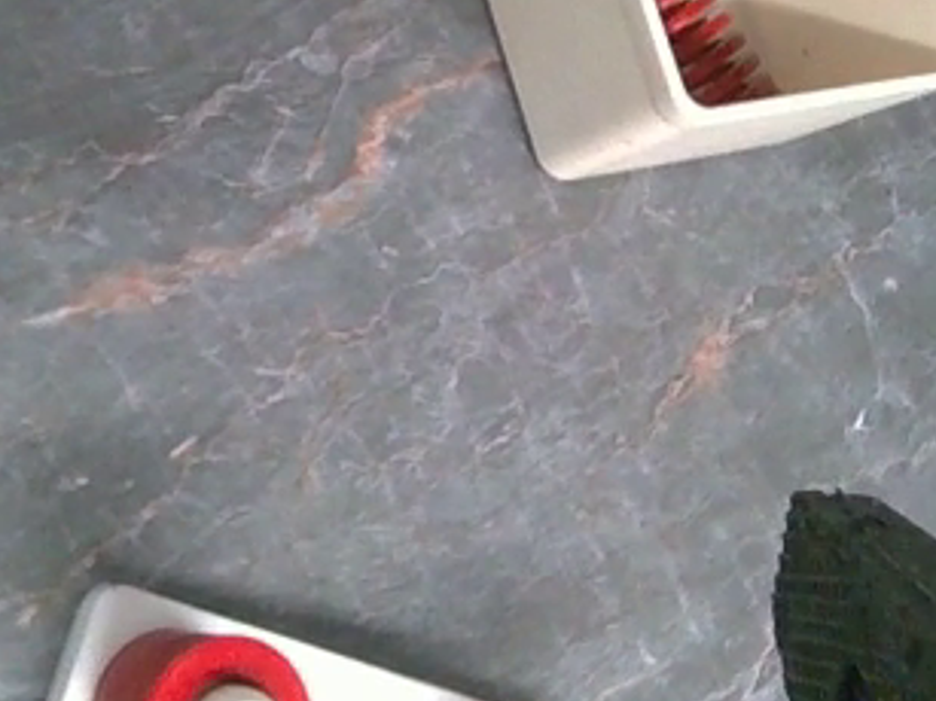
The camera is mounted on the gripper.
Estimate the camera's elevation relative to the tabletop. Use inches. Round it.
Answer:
It's 11 inches up.
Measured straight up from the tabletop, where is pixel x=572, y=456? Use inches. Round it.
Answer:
Its height is 0 inches.
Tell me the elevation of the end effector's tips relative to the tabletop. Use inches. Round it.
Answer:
The drop is 7 inches.
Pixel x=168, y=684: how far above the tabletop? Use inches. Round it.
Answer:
Its height is 3 inches.
